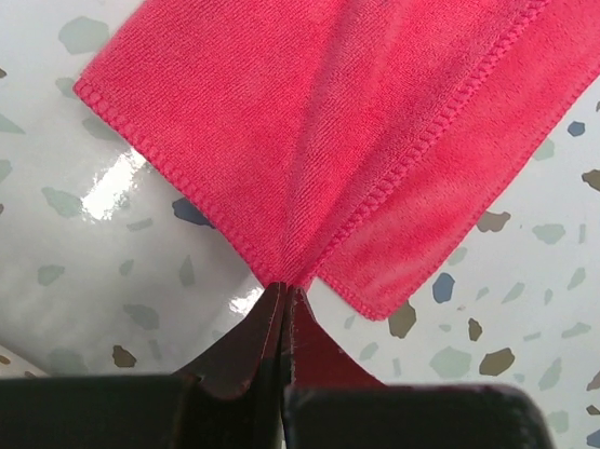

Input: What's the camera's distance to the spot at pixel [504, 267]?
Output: Roughly 8.4 inches from the viewpoint.
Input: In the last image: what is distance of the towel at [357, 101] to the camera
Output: Roughly 6.5 inches.
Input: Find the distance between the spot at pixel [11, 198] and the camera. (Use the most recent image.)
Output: The spot at pixel [11, 198] sits about 6.5 inches away.
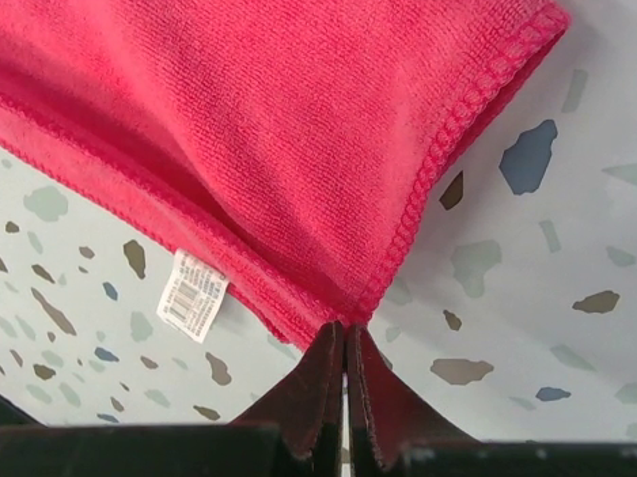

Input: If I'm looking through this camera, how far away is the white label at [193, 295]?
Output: I'd estimate 8.4 inches.
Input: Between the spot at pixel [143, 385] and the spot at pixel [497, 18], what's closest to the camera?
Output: The spot at pixel [497, 18] is the nearer one.
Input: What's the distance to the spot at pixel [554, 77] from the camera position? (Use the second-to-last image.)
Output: The spot at pixel [554, 77] sits about 7.5 inches away.
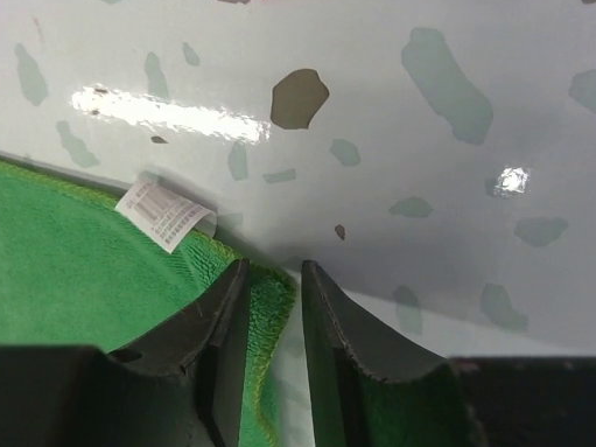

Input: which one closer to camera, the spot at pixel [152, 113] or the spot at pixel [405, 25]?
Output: The nearer one is the spot at pixel [405, 25].
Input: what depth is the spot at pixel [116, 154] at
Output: I'd say 6.0 inches.
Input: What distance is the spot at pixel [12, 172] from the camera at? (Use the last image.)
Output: 6.7 inches, roughly.
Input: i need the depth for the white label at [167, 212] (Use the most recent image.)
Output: I'd say 5.8 inches.
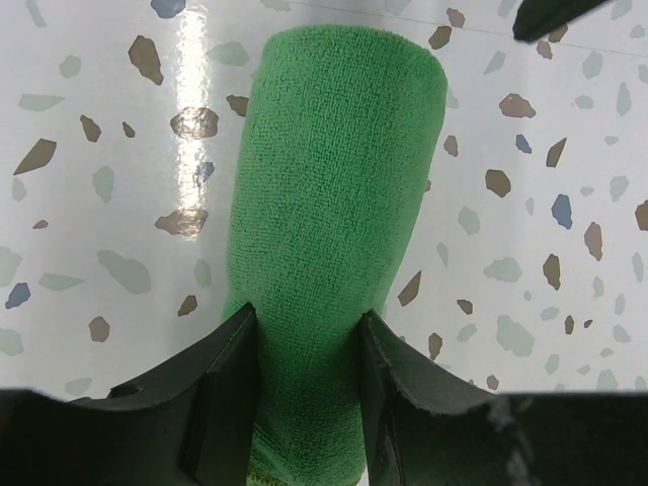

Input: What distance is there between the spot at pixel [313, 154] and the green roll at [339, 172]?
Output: 0.4 inches
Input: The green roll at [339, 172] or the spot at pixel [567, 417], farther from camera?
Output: The green roll at [339, 172] is more distant.
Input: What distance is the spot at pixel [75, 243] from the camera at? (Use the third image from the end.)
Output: I'd estimate 9.6 inches.
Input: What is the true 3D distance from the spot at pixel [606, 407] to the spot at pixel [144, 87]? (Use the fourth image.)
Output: My estimate is 7.0 inches.
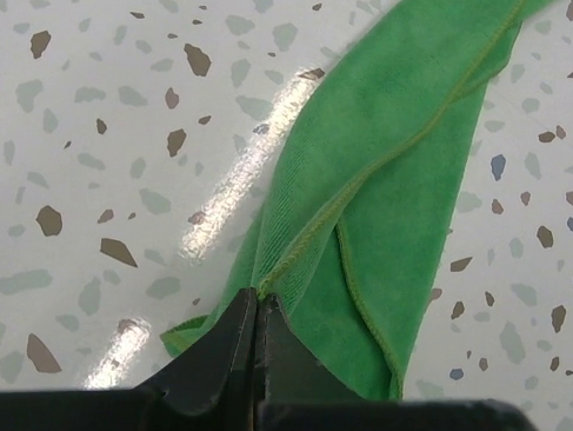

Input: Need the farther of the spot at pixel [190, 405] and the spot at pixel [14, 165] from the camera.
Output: The spot at pixel [14, 165], I'd say.
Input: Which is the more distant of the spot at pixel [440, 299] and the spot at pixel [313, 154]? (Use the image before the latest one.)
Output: The spot at pixel [440, 299] sits farther back.
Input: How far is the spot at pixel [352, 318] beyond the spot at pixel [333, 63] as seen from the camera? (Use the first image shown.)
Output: Just about 1.5 inches.
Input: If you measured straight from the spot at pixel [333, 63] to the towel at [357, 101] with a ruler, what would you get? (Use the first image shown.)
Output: roughly 0.7 inches
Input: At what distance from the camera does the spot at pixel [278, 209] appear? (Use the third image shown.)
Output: 5.7 inches from the camera.
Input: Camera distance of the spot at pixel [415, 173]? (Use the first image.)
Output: 7.5 inches or so.
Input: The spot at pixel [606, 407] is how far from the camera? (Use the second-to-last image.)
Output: Roughly 1.3 inches.
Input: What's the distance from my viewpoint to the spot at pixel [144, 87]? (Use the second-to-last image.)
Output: 6.2 inches, roughly.
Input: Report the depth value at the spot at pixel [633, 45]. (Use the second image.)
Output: 4.7 inches from the camera.
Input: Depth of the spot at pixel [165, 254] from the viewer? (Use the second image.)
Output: Looks like 8.7 inches.
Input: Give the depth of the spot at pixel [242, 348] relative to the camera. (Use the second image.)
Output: Somewhere near 9.1 inches.
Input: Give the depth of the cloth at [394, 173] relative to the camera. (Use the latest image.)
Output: About 12.2 inches from the camera.
